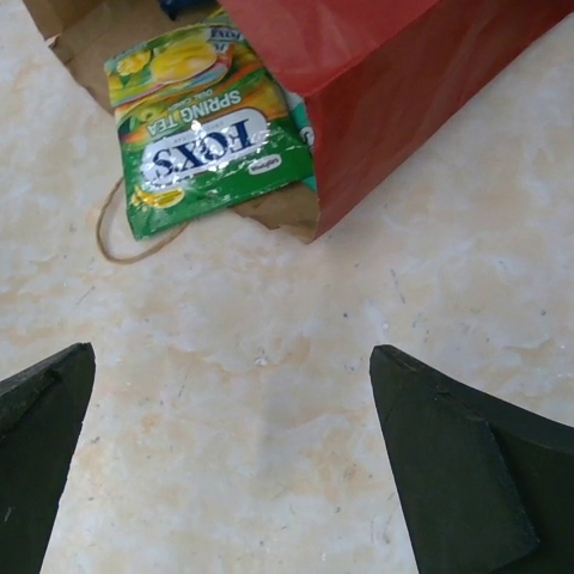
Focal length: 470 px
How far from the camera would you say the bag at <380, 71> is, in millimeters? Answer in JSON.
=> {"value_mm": 200}
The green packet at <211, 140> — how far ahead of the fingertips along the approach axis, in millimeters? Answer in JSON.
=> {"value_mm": 216}
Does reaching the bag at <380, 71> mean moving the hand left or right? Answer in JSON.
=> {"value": "right"}
